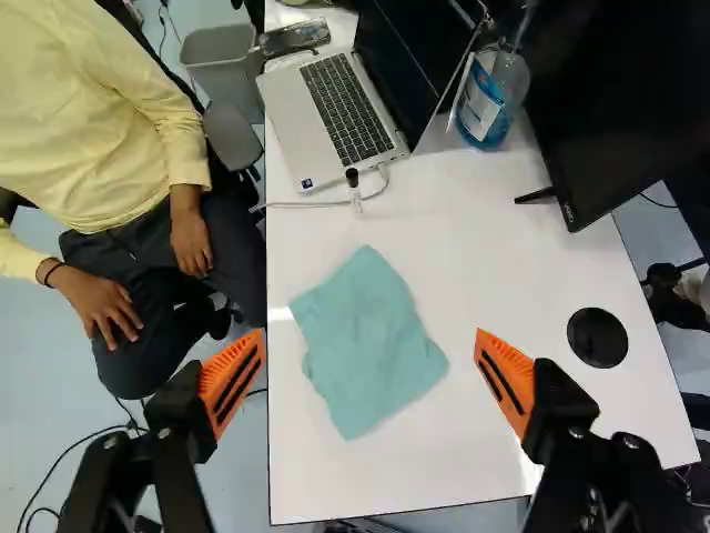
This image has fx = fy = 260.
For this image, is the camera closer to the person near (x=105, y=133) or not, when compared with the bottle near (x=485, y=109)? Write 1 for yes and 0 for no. 0
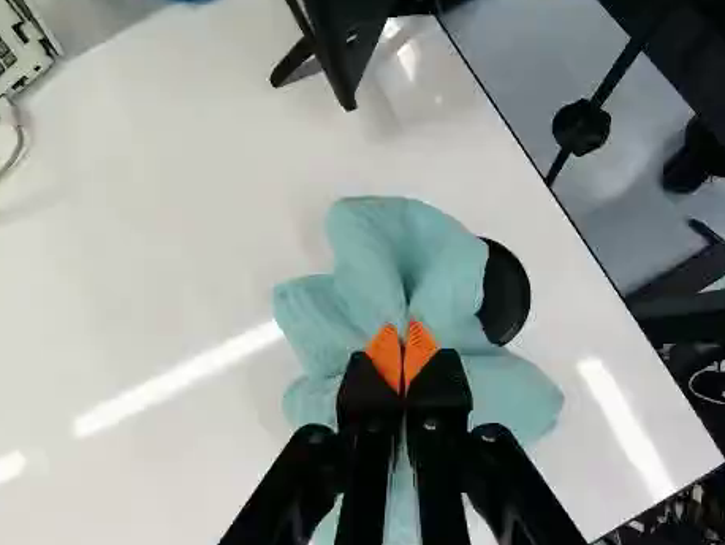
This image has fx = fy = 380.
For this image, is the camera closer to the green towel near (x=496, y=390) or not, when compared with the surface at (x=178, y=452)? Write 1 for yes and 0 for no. 1
